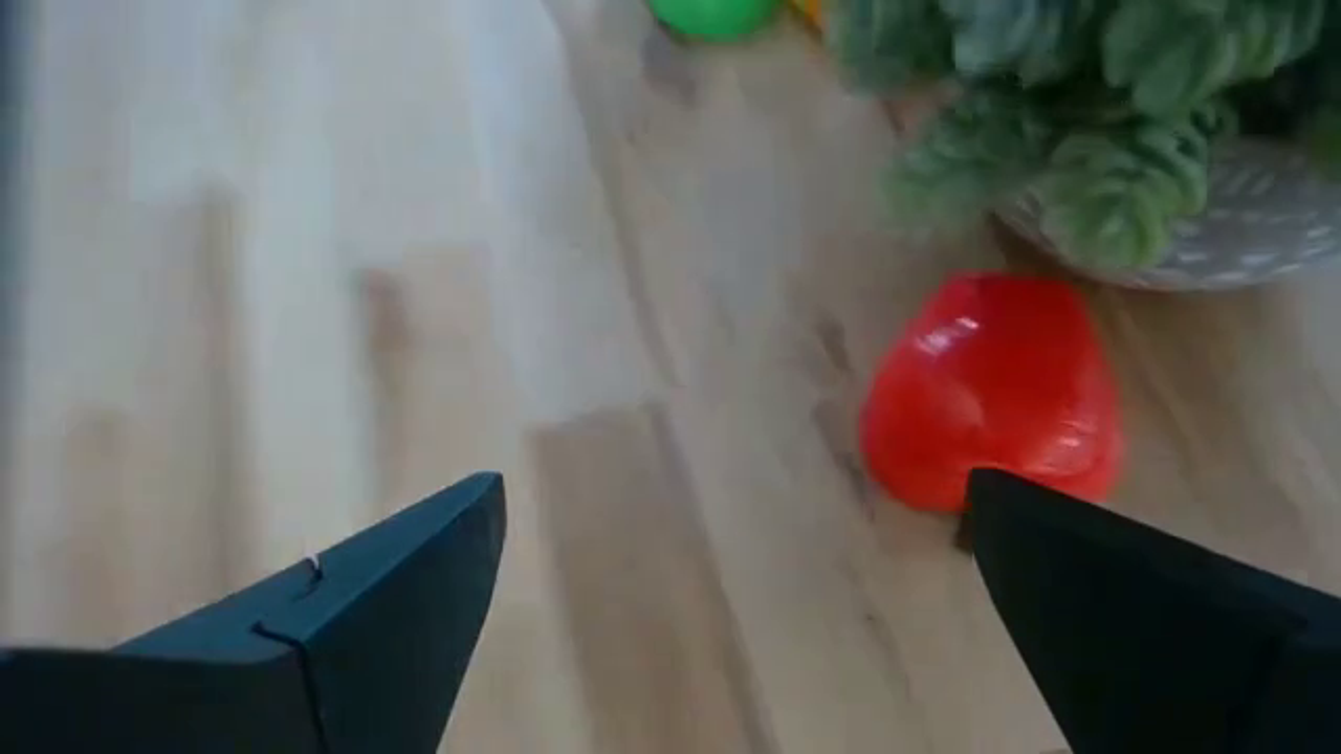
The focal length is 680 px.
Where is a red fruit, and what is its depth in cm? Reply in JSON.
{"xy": [990, 388], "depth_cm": 14.2}
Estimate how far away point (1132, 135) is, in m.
0.084
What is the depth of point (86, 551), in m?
0.197
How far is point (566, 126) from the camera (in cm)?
20.5
